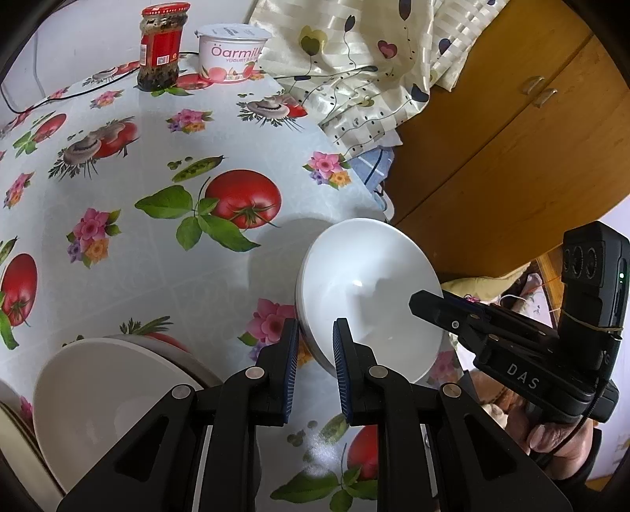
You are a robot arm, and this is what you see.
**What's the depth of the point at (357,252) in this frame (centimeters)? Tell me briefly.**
Estimated at 17.4 centimetres.

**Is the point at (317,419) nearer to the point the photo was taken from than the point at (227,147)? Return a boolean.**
True

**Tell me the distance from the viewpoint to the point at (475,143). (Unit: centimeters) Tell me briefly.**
About 59.5 centimetres from the camera.

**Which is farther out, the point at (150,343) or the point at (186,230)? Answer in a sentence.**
The point at (186,230) is farther.

